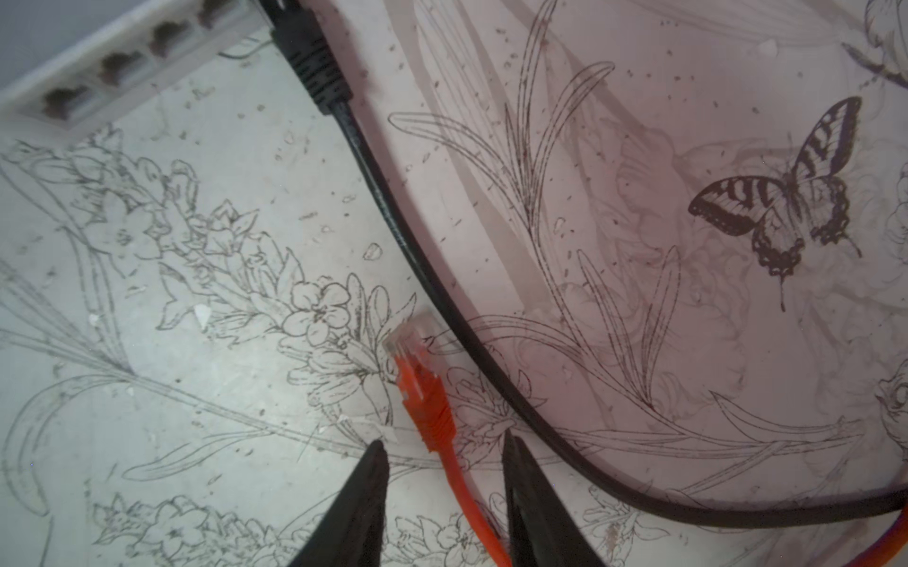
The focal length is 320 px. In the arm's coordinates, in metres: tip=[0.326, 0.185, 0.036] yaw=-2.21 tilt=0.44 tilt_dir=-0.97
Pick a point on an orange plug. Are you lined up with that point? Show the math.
Orange plug: pixel (417, 373)
Going straight down, the gripper lands at: (435, 430)
Offset right in the picture ≈ -0.006 m
Offset up in the picture ≈ 0.019 m
Picture right, in the arm's axes = (cos(yaw), sin(yaw)) = (cos(-2.21), sin(-2.21)) = (-0.597, -0.803)
Picture up, in the arm's axes = (-sin(yaw), cos(yaw)) = (0.803, -0.597)
Move = offset right × picture right + offset up × picture up = -0.006 × (-0.597, -0.803) + 0.019 × (0.803, -0.597) = (0.019, -0.007) m
Target = tip + move = (0.326, 0.185) + (0.019, -0.007) = (0.345, 0.178) m
Length of the move = √(0.019² + (-0.007)²) = 0.02025 m
Lined up (within 0.02 m)? 0.02025 ≥ 0.02, so no
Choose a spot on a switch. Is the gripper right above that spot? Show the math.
Switch: pixel (112, 64)
Going straight down, the gripper lands at: (435, 430)
Offset right in the picture ≈ -0.086 m
Offset up in the picture ≈ 0.102 m
Picture right, in the arm's axes = (cos(yaw), sin(yaw)) = (cos(-2.21), sin(-2.21)) = (-0.597, -0.803)
Picture up, in the arm's axes = (-sin(yaw), cos(yaw)) = (0.803, -0.597)
Move = offset right × picture right + offset up × picture up = -0.086 × (-0.597, -0.803) + 0.102 × (0.803, -0.597) = (0.133, 0.008) m
Target = tip + move = (0.326, 0.185) + (0.133, 0.008) = (0.459, 0.193) m
Length of the move = √(0.133² + 0.008²) = 0.133 m
Lined up (within 0.02 m)? 0.133 ≥ 0.02, so no
